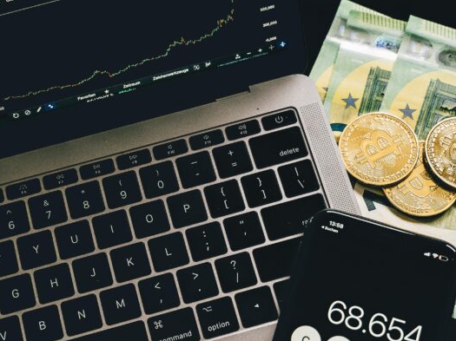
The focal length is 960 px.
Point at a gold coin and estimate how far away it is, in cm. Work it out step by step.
Location: (379, 148)
Edge pixels: (340, 139), (417, 160)
Span in the image = sqrt((417 - 340)**2 + (160 - 139)**2) = 80 px
Actual span ~ 3.8 cm
Distance = focal length * actual span / span in the image = 960 * 3.8 / 80 = 45.6 cm
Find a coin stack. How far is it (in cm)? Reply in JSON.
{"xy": [409, 160], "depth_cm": 45.7}
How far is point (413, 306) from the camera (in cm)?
40.3
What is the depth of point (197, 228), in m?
0.415
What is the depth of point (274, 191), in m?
0.417
